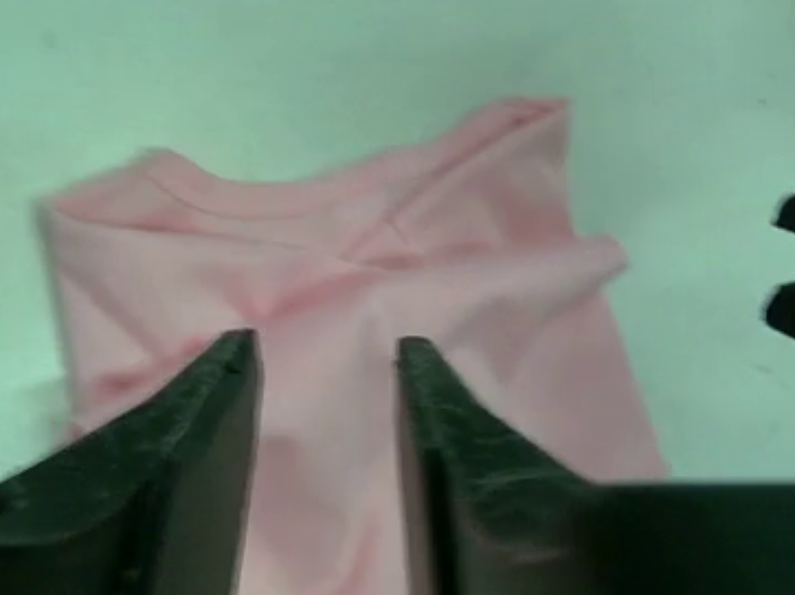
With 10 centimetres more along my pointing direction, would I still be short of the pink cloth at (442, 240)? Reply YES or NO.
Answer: YES
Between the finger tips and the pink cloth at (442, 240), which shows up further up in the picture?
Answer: The pink cloth at (442, 240)
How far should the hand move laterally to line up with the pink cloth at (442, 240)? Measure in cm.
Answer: Right by 4.3 centimetres
